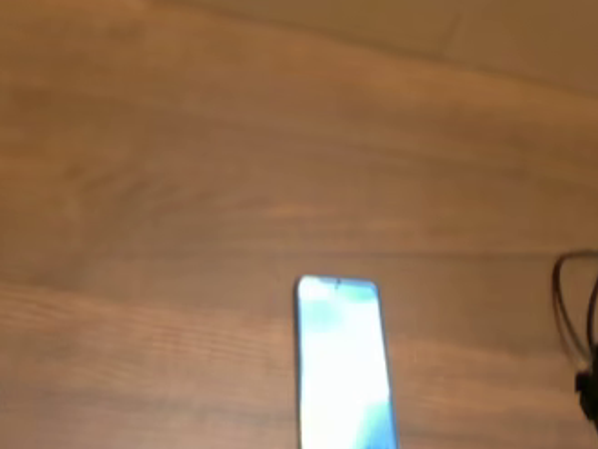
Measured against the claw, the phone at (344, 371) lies right.
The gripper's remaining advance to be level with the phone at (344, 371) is 28.6 centimeters.
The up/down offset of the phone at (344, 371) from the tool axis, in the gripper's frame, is 28.8 centimeters down.
